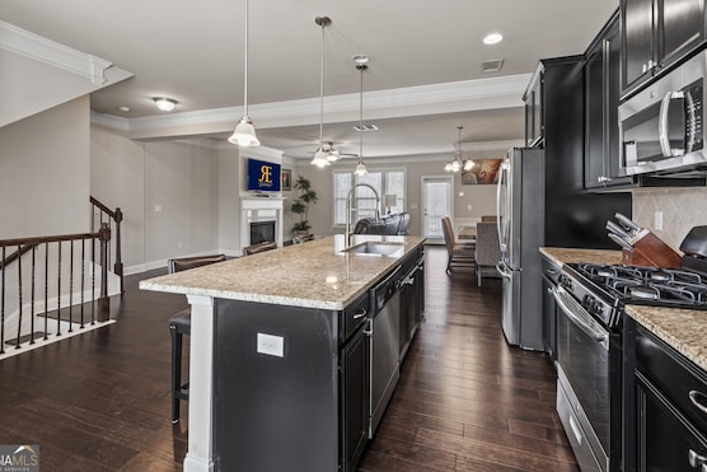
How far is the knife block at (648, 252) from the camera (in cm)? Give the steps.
Edge pixels: (622, 252), (682, 258)
Physical size ≈ 33.5 cm
Size in the image = √((682 − 622)² + (258 − 252)²) = 60 px
Focal length ≈ 340 px
Distance = focal length × physical size ÷ size in the image = 340 × 33.5 ÷ 60 = 189.8 cm
